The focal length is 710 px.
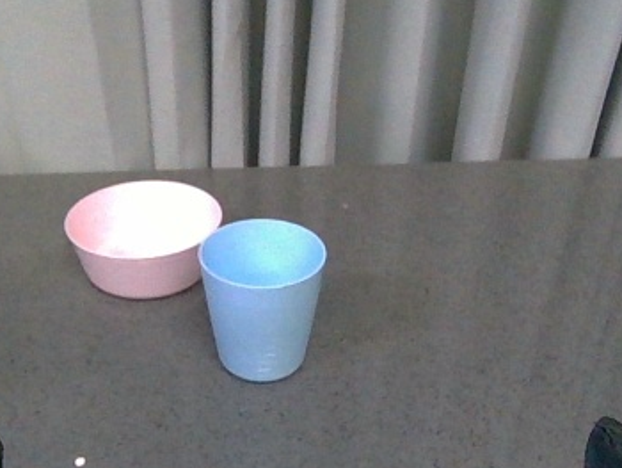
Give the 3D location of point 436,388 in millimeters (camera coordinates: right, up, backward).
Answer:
(78, -98, -450)

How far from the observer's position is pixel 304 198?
0.668 m

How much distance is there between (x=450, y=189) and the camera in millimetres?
699

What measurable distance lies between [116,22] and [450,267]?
1.193 ft

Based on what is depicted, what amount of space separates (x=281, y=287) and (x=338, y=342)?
0.338ft

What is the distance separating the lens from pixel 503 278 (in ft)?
1.852

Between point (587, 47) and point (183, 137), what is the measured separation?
385 mm

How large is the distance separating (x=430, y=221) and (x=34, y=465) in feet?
1.300

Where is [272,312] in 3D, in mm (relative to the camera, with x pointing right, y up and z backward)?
(-23, -46, -410)

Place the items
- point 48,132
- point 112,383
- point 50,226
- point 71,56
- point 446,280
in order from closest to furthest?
point 112,383
point 446,280
point 50,226
point 71,56
point 48,132

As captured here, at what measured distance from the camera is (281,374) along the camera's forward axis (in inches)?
17.55

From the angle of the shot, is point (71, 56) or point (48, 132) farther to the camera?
point (48, 132)

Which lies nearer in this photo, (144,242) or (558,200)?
(144,242)

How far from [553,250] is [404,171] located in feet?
0.586

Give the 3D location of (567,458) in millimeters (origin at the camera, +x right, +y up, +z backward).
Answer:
(143, -126, -405)

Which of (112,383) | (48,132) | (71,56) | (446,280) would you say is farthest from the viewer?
(48,132)

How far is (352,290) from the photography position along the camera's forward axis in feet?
1.769

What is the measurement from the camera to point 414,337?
1.624 ft

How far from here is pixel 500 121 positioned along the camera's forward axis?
0.736 metres

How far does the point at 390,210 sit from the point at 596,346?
0.726 ft

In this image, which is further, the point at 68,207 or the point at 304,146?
the point at 304,146

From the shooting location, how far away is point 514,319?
0.518 meters

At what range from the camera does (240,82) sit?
0.676m
